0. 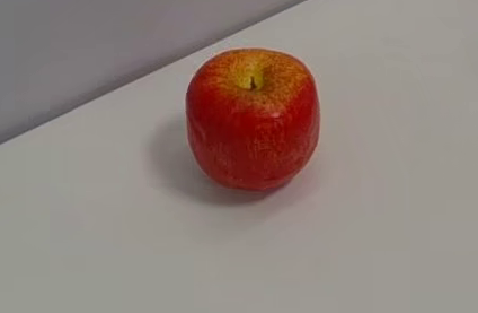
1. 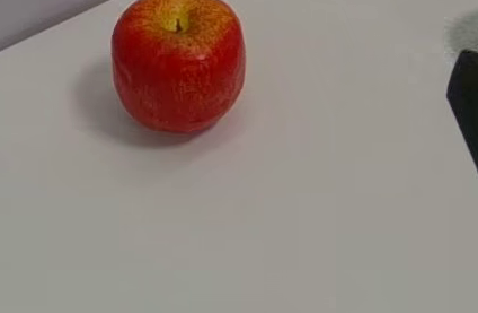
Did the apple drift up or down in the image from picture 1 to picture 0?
down

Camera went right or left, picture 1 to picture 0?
left

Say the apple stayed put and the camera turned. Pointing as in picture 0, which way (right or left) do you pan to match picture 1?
right

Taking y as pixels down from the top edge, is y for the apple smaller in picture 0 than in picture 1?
no

